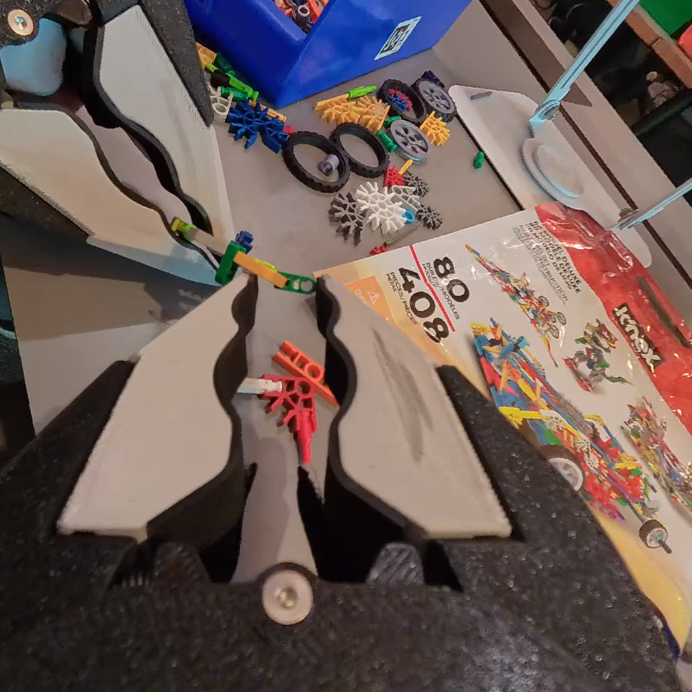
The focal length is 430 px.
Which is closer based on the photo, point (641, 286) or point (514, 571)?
point (514, 571)

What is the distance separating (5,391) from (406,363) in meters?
0.249

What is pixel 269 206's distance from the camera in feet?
0.753

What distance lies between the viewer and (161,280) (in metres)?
0.178

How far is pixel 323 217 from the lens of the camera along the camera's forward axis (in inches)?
9.78

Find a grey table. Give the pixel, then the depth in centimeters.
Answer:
[465,50], 47.3 centimeters

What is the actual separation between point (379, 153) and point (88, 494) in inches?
11.48

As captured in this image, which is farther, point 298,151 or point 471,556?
point 298,151

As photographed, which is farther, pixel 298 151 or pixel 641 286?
pixel 641 286

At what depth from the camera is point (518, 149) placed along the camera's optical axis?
0.417 meters

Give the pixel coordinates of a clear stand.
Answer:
(553, 166)

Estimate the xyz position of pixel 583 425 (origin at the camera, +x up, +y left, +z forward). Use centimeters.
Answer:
(-4.7, -14.1, 28.5)

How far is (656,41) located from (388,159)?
173.1 cm

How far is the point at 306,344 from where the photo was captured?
0.205m

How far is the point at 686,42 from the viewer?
1469 mm

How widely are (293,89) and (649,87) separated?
86.86 inches

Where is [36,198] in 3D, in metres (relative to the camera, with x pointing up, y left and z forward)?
(0.046, 0.097, 0.119)

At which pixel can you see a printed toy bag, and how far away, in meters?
(606, 345), 0.341 meters

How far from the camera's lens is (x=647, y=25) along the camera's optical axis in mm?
1474

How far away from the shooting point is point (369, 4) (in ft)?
0.774
